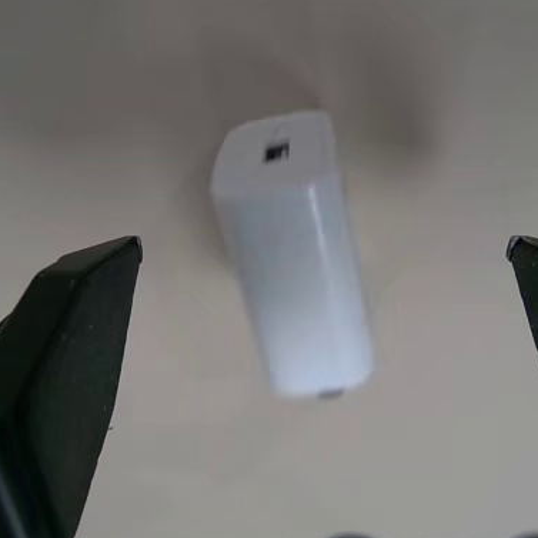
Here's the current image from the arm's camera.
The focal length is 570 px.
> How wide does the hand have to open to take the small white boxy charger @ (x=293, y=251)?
0.022 m.
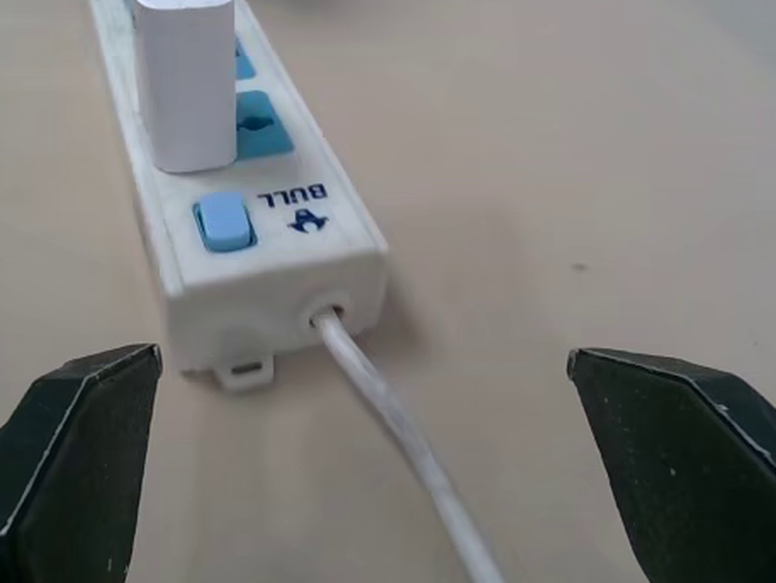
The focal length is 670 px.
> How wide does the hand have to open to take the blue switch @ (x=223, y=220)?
0.012 m.
